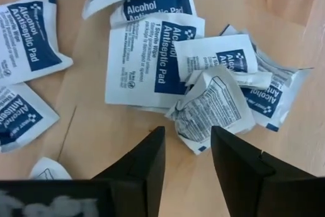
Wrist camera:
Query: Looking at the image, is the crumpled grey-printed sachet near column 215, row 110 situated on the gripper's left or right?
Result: Right.
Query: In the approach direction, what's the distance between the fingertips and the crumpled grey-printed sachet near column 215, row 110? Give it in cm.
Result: 0.7 centimetres.
